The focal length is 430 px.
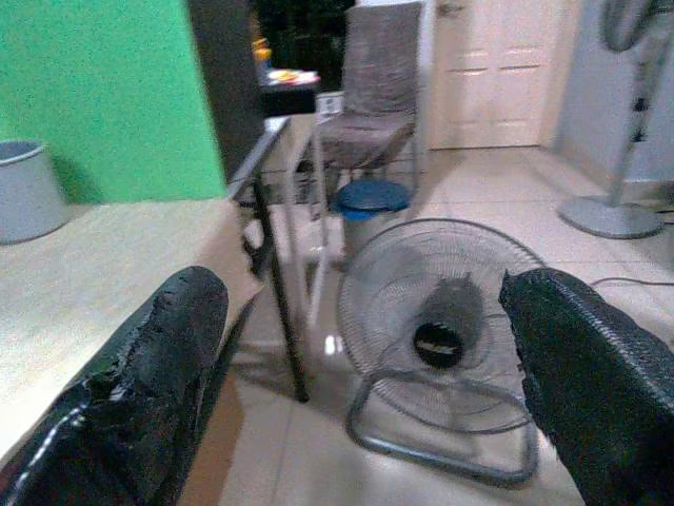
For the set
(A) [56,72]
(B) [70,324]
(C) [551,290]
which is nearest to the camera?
(C) [551,290]

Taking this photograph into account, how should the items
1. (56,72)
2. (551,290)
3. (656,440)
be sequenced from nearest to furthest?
(656,440), (551,290), (56,72)

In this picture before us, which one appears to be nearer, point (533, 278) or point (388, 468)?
point (533, 278)

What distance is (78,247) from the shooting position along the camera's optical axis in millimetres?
407

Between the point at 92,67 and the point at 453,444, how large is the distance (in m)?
0.897

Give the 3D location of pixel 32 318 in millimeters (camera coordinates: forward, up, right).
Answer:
(312, -50, -222)

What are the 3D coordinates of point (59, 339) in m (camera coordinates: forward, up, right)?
(0.287, -0.060, -0.186)

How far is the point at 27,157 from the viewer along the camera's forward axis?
405mm

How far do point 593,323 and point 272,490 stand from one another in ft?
3.063

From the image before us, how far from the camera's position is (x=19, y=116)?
45.5 cm

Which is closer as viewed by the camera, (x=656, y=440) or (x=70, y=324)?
(x=656, y=440)

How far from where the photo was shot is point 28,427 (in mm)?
228

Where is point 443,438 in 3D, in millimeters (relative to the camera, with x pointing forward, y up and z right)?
(912, -400, 227)

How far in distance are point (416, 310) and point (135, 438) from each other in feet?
2.482

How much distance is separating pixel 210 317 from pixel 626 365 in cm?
7.3

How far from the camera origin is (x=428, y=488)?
0.834 meters

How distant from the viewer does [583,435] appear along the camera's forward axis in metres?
0.072

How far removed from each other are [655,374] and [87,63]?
1.635 ft

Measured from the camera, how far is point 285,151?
2.715ft

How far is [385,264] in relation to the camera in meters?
0.803

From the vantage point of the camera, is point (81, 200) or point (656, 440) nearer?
point (656, 440)

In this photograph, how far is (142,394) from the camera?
6.2 centimetres

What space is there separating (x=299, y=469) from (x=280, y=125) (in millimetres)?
687
